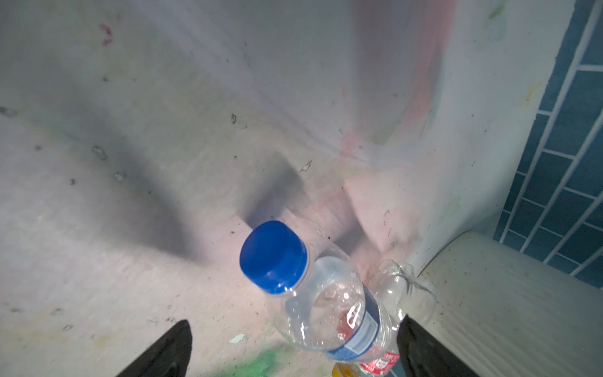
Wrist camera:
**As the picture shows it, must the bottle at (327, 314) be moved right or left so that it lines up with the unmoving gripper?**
left

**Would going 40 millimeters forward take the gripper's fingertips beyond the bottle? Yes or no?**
yes

